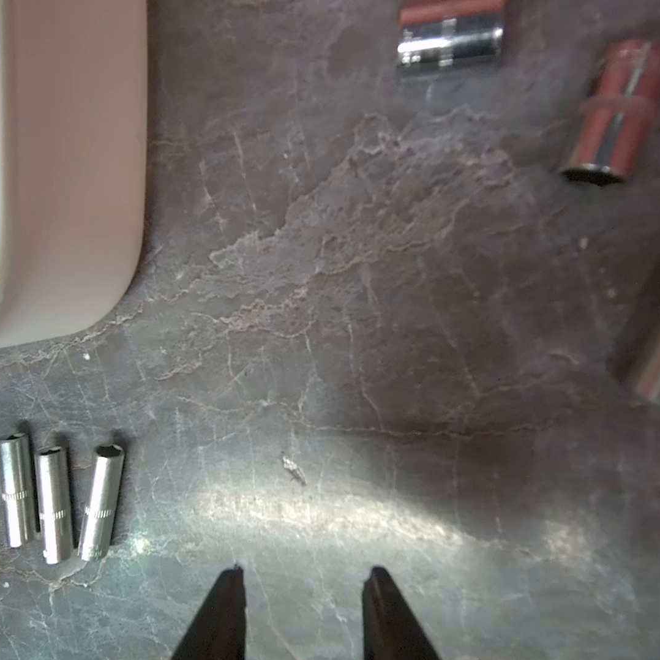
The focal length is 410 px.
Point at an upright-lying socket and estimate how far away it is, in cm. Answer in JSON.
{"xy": [54, 457], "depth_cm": 17.6}
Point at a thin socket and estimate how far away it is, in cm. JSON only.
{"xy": [111, 455], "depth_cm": 16.5}
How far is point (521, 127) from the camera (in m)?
0.111
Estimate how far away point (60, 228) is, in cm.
11.1
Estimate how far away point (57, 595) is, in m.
0.195
